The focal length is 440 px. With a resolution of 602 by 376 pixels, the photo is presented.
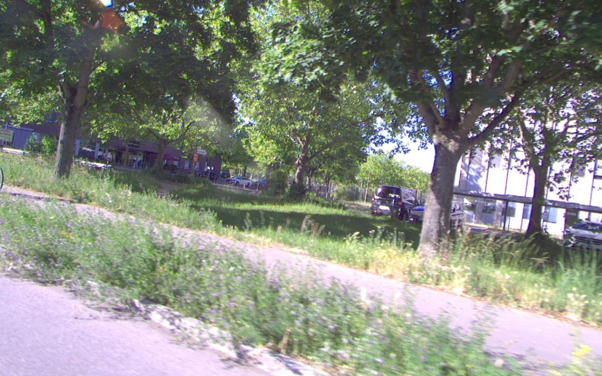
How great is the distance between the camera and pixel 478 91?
683 centimetres

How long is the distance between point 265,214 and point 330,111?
6.27 metres

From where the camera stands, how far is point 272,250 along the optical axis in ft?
27.1

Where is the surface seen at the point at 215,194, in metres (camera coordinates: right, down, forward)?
(-4.54, 0.34, 23.53)

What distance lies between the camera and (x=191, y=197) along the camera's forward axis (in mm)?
21905

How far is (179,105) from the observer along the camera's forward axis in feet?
40.0

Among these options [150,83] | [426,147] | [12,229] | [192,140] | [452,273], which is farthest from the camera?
[192,140]

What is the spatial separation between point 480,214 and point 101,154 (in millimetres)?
58608

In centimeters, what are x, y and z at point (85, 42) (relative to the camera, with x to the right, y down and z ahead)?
(-542, -352, 1113)

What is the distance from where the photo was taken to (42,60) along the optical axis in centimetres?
1103

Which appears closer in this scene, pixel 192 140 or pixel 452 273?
pixel 452 273

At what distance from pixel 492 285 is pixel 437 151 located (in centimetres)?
262

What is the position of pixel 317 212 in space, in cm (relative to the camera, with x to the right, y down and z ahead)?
(80, 109, 2022)

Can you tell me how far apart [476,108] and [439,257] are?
104 inches

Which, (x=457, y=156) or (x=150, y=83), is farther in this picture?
(x=150, y=83)

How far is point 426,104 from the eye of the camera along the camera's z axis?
24.2 feet

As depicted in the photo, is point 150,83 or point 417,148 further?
point 417,148

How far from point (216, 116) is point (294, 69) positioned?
7843mm

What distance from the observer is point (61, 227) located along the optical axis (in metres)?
5.85

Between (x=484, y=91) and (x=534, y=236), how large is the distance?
509 inches

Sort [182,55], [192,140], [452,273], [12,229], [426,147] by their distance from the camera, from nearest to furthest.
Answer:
[12,229] < [452,273] < [182,55] < [426,147] < [192,140]

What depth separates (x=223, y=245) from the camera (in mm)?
8180

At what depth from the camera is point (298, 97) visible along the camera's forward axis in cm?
1968
